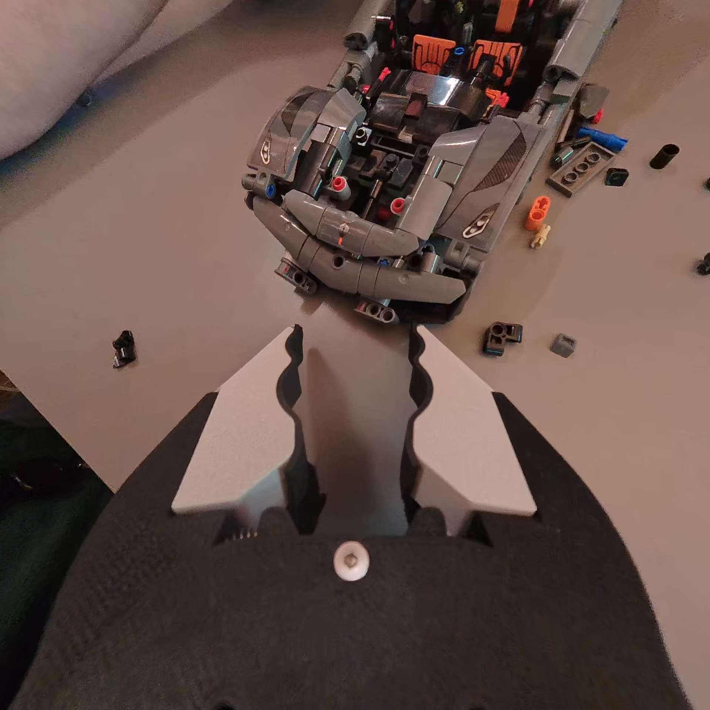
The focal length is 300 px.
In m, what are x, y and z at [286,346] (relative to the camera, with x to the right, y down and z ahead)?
(-0.026, -0.003, 0.112)

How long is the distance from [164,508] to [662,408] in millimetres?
181

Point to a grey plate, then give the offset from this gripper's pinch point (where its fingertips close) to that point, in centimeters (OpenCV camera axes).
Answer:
(582, 169), offset (12.1, -8.5, 0.7)

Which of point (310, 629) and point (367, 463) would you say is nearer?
point (310, 629)

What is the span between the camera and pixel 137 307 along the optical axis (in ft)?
0.63

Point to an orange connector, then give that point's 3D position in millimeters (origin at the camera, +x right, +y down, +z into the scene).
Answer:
(538, 213), at (94, -72, 152)

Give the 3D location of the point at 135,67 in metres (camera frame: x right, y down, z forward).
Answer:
(-0.191, -0.250, 0.259)

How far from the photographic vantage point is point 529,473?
0.223ft

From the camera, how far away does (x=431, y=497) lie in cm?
7.0

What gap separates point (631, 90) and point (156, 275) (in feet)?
0.99

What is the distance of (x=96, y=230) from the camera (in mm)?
216

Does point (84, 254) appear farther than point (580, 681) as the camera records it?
Yes

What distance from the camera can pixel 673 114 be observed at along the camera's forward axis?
0.16 meters

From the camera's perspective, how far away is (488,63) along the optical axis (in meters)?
0.14

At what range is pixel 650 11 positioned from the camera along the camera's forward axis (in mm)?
178

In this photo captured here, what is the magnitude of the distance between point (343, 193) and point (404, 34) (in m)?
0.10

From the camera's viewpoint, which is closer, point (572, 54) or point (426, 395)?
point (426, 395)

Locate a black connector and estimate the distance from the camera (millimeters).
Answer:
(501, 338), 140 millimeters

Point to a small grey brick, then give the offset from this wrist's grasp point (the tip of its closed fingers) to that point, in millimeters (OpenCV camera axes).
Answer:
(563,344), offset (94, 10, -17)

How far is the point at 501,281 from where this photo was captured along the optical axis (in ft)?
0.50

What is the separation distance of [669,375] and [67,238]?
0.37 meters
